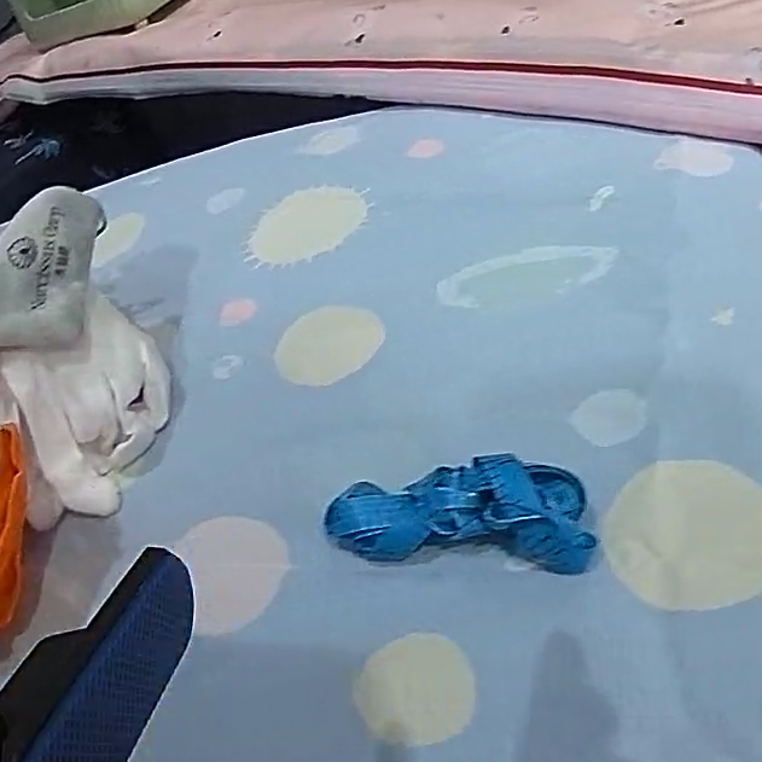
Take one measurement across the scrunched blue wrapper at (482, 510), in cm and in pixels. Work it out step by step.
Real span: about 7.4 cm
Edges: (333, 500), (586, 517)
Apparent span = sqrt((586 - 333)^2 + (517 - 500)^2) = 254 px
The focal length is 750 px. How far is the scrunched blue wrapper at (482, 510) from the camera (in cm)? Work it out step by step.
Distance from the camera = focal length * real span / apparent span = 750 * 7.4 / 254 = 21.9 cm
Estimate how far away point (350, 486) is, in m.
0.23
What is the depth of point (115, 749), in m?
0.08
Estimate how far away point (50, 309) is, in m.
0.24
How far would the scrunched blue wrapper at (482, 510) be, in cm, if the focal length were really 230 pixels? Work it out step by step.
Distance from the camera = focal length * real span / apparent span = 230 * 7.4 / 254 = 6.7 cm
